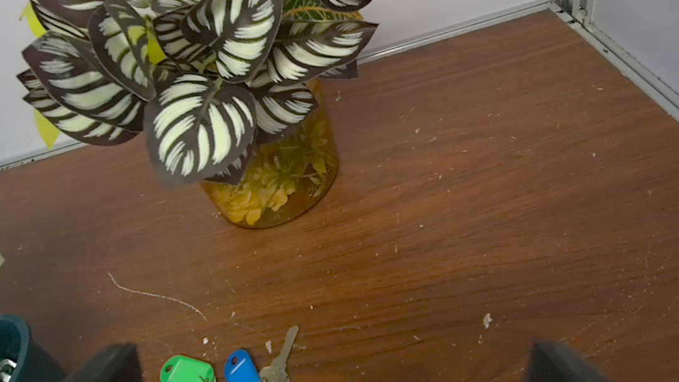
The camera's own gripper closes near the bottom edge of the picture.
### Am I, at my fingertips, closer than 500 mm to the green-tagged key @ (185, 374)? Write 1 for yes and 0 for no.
1

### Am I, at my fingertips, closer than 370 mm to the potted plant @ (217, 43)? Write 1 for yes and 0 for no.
1

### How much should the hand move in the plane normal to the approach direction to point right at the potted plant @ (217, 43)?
56 mm to the left, 25 mm up

